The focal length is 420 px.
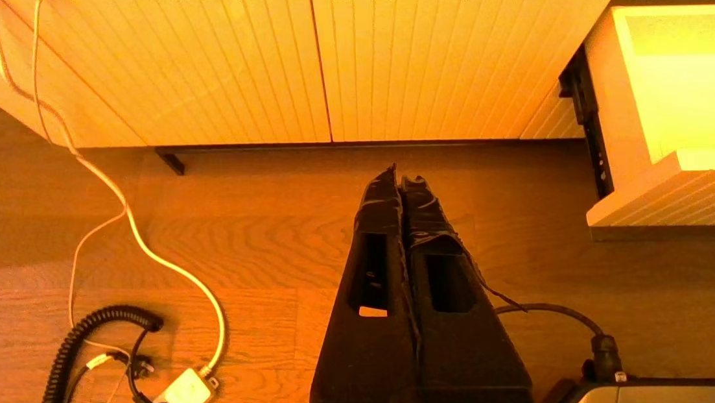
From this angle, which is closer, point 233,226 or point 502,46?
point 502,46

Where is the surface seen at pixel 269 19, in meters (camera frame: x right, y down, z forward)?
(-0.094, -0.195, 0.455)

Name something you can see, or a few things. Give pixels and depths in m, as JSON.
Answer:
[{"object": "wooden floor", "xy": [266, 239], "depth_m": 0.812}]

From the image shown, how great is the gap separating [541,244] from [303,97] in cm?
50.6

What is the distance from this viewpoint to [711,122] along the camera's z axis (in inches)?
19.33

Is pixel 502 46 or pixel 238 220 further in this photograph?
pixel 238 220

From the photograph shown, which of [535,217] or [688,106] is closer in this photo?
[688,106]

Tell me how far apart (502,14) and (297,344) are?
23.46 inches

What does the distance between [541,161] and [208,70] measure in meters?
0.631

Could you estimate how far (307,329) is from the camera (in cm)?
74.8

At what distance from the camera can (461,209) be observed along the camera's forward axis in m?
0.807

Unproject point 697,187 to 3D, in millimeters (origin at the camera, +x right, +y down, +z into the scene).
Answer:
(293, -12, 361)

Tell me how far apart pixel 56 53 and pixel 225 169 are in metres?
0.394

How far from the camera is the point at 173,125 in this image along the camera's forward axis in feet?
2.151

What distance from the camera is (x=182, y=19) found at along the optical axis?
0.451m

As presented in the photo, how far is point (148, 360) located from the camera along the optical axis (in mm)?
741

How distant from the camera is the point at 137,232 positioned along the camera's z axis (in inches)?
32.41

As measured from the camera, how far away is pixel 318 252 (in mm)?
798
